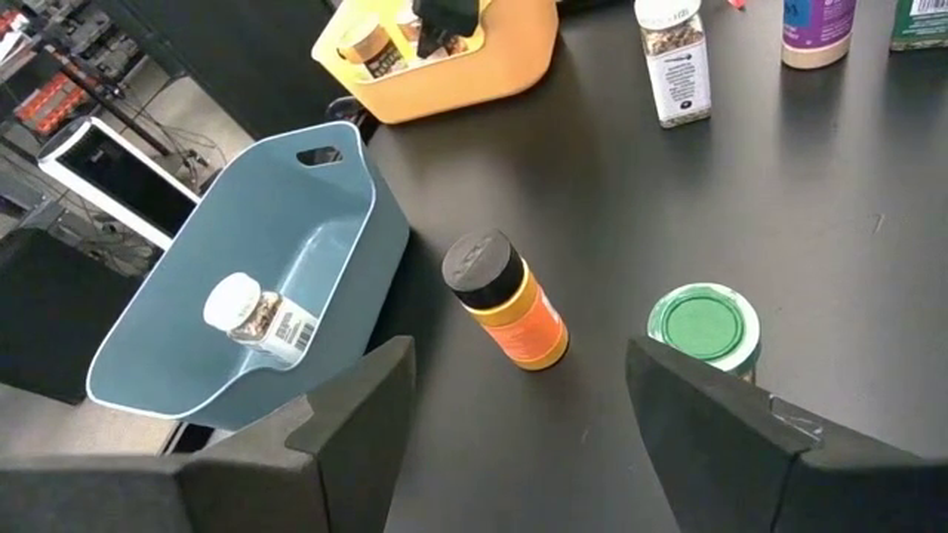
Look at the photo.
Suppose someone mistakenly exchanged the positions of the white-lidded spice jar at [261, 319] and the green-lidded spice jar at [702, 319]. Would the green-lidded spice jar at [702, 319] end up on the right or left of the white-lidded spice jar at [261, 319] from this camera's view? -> left
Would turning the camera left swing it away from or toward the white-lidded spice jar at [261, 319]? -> toward
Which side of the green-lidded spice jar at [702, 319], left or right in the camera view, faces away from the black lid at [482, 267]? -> right
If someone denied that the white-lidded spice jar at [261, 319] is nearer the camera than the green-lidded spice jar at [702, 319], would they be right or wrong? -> right
